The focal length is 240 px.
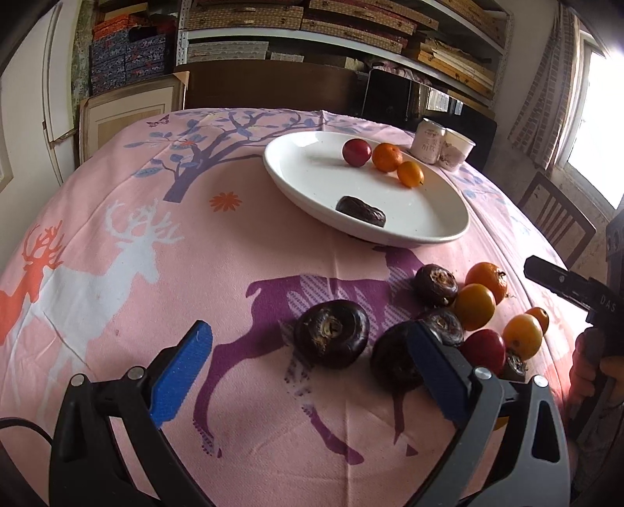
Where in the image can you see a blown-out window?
(597, 117)

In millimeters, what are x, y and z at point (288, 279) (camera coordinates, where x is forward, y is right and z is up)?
(175, -15, -16)

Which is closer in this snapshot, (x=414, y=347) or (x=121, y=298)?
(x=414, y=347)

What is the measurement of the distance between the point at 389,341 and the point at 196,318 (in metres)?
0.119

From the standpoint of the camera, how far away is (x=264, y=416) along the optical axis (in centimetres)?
10.6

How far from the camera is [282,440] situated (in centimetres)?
9.8

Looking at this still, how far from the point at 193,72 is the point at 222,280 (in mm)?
1167

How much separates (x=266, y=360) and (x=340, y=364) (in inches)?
1.68

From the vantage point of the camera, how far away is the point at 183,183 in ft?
0.788

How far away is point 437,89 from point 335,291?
1.521 meters

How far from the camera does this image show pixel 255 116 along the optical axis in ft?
1.464

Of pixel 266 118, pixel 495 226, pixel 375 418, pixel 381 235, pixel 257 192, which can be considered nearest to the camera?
pixel 375 418

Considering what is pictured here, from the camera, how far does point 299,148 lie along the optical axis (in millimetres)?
302

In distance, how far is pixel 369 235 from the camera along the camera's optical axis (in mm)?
182

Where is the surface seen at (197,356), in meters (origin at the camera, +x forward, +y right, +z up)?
(0.092, -0.049, -0.044)

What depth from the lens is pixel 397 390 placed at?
125 mm

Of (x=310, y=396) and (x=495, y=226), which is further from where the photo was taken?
(x=495, y=226)

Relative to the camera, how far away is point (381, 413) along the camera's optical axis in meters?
0.114
